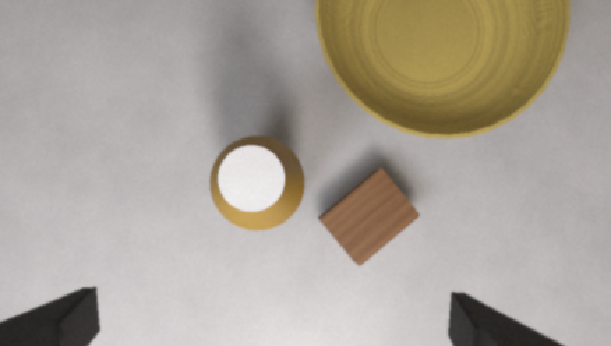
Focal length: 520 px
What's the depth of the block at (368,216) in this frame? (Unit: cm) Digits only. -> 36.1
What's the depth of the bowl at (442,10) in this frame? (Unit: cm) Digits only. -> 40.3
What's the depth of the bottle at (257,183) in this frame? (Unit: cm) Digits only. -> 23.6
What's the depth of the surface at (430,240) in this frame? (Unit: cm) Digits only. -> 39.5
